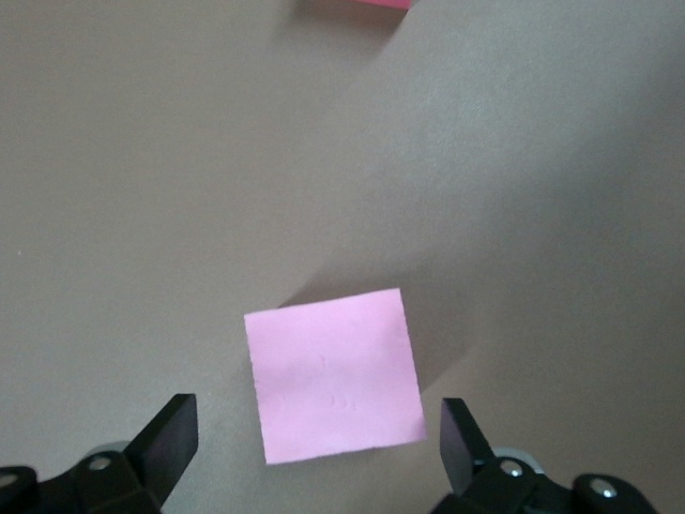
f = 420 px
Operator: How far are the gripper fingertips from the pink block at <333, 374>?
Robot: 0.8 in
